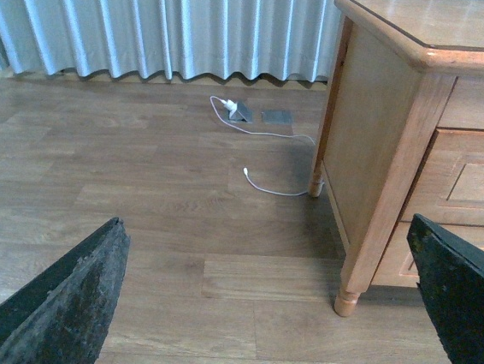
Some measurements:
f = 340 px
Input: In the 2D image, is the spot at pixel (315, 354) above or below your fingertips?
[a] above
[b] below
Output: b
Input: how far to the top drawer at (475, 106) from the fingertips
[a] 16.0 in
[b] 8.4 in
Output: a
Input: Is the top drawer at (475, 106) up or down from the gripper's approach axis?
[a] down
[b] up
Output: a
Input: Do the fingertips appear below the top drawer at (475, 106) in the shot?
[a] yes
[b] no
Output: a
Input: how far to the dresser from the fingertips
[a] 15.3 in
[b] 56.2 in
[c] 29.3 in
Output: a
